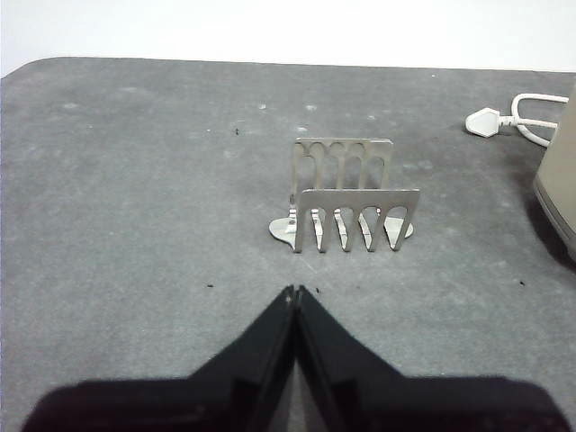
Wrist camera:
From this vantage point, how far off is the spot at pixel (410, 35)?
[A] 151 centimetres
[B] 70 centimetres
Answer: B
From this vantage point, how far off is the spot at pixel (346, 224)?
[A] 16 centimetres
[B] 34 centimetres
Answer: B
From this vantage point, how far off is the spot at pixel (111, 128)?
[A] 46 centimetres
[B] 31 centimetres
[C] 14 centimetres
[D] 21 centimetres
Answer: A
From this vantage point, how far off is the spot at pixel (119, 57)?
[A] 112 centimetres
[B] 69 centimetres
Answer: B
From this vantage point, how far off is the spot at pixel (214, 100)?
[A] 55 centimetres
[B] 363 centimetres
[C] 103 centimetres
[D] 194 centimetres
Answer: A
